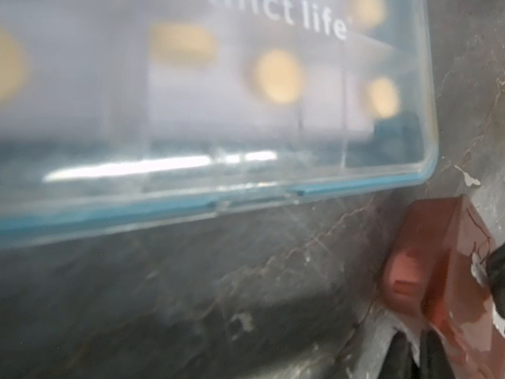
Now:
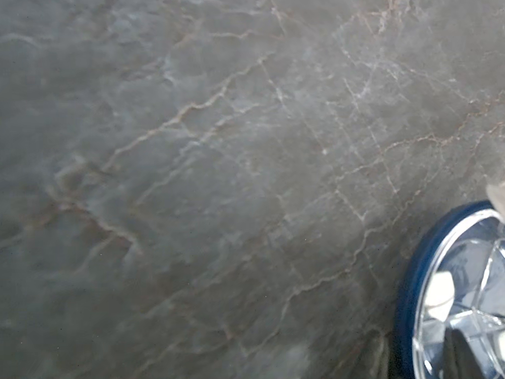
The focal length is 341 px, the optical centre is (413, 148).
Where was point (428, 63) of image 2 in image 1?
out of view
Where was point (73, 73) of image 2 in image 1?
out of view
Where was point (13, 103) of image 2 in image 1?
out of view
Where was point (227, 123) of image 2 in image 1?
out of view
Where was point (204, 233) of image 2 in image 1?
out of view
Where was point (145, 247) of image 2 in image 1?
out of view
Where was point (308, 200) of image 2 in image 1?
out of view
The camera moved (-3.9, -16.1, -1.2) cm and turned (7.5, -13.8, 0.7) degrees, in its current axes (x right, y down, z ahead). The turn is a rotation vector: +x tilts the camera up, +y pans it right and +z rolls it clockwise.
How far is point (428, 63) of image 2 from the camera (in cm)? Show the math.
Same point in image 1: out of view, so can't triangulate
Estimated depth ≈ 14.0 cm
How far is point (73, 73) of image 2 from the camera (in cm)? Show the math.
Same point in image 1: out of view, so can't triangulate
Estimated depth ≈ 7.3 cm
